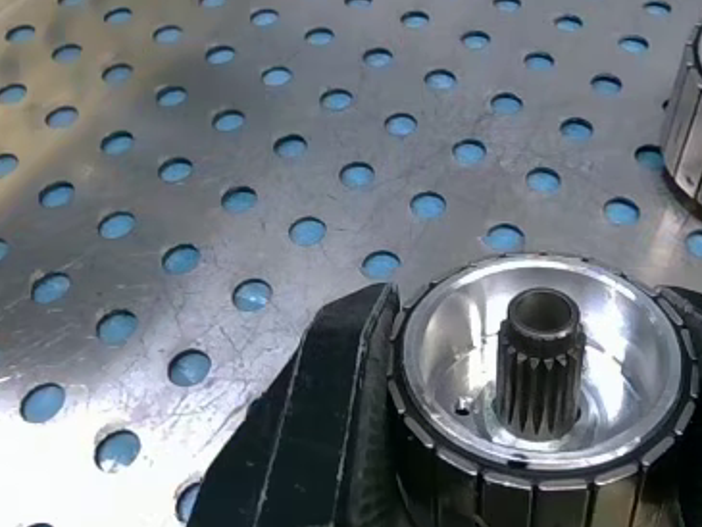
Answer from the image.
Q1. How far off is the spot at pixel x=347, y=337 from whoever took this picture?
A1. 8.5 cm.

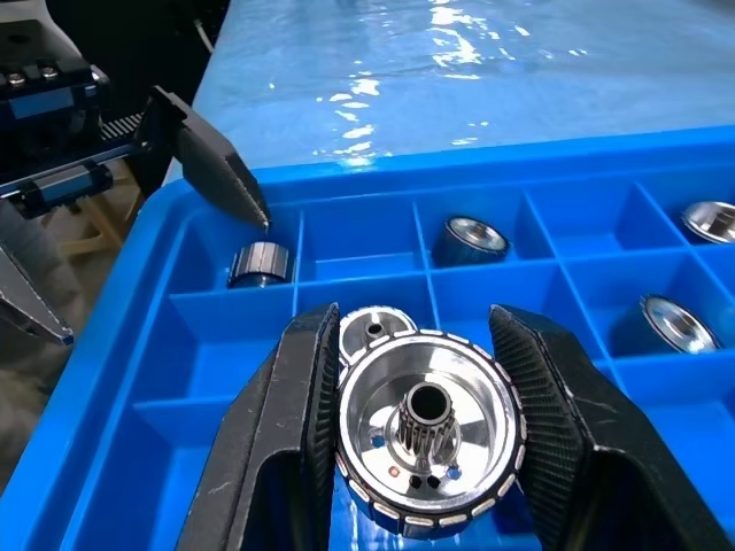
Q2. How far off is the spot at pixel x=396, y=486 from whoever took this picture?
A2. 7.6 cm.

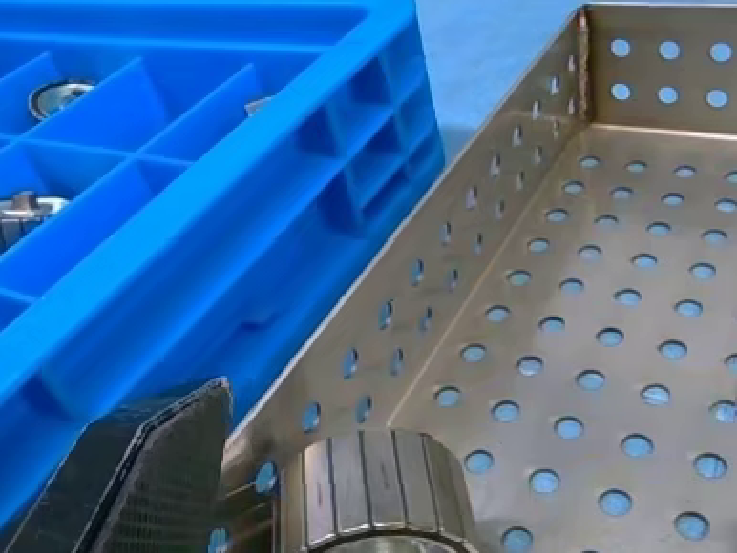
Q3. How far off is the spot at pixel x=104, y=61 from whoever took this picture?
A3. 28.5 cm.

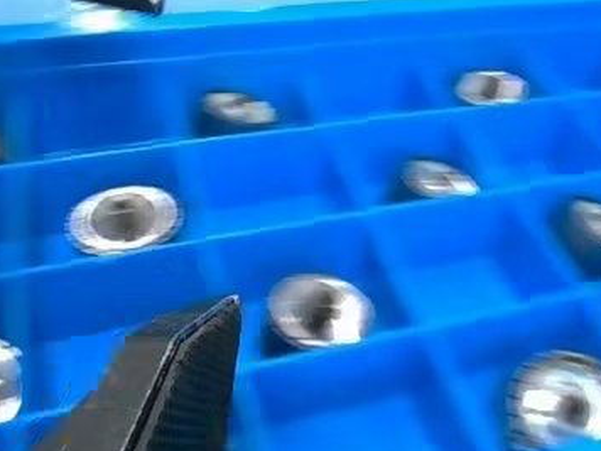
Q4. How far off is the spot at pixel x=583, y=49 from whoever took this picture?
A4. 31.5 cm.

